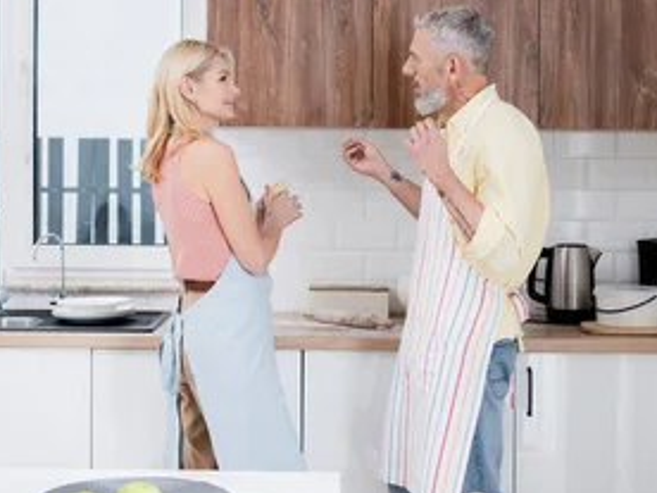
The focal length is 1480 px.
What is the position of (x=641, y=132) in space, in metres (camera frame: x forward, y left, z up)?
(4.69, -0.99, 0.36)

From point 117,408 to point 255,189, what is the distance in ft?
3.09

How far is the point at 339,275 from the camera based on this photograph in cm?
471

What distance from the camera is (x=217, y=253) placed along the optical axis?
3.59 m

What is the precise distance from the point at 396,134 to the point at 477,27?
0.98 metres

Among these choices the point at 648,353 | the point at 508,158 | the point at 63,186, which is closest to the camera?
the point at 508,158

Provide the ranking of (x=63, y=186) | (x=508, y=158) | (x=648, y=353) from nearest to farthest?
(x=508, y=158) < (x=648, y=353) < (x=63, y=186)

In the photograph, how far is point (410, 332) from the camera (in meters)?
3.66

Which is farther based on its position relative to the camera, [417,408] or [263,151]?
[263,151]

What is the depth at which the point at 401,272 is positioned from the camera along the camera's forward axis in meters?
4.68

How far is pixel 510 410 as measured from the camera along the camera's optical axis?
13.6 feet

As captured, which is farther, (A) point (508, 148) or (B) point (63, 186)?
(B) point (63, 186)

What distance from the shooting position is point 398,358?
12.3 feet

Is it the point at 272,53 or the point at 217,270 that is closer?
the point at 217,270

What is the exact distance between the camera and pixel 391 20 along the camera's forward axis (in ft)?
14.3

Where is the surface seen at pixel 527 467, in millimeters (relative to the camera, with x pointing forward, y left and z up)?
(4150, -557, -621)

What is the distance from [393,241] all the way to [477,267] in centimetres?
121

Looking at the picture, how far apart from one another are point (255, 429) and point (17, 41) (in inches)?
74.1

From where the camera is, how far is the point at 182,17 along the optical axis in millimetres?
4861

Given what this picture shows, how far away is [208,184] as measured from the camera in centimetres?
352

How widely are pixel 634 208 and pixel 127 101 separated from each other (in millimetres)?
1686

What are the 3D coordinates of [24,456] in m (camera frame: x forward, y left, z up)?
(4.16, 0.86, -0.59)

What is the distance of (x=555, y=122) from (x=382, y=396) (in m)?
0.96
